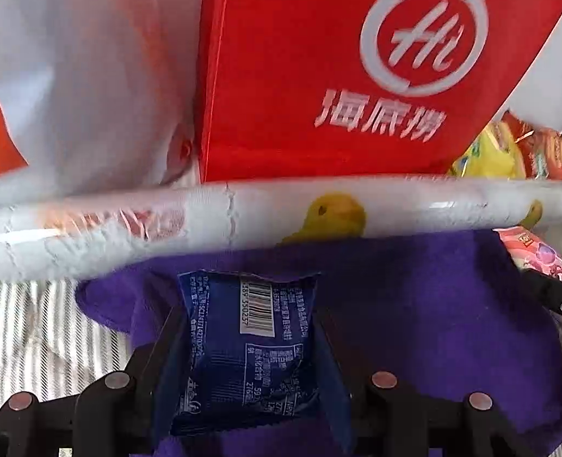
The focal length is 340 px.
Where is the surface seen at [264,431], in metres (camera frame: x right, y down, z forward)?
(-0.007, 0.113, 0.163)

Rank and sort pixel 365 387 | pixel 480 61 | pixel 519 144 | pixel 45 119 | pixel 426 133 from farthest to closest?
pixel 519 144, pixel 426 133, pixel 480 61, pixel 45 119, pixel 365 387

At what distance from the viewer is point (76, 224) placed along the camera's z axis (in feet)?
0.474

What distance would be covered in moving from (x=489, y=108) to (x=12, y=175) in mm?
313

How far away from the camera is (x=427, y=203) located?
21.3cm

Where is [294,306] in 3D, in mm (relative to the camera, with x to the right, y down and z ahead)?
(5, 26, 111)

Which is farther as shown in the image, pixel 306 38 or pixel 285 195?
pixel 285 195

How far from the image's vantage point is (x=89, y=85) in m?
0.120

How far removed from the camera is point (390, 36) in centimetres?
14.8

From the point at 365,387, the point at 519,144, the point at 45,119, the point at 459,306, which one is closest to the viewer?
the point at 365,387

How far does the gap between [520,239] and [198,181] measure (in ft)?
0.763

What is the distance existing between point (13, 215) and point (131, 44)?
107 mm

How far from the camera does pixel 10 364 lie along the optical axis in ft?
0.464

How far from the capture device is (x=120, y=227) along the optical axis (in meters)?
0.152

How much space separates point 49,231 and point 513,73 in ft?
1.019

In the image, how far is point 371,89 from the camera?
180mm

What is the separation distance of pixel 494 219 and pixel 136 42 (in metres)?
0.293

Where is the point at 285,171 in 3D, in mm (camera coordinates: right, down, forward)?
(3, -40, 231)

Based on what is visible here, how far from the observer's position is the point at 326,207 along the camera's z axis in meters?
0.185

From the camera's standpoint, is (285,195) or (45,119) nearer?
(45,119)

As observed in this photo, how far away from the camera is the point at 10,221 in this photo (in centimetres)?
13.2

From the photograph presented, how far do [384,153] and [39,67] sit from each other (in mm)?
219
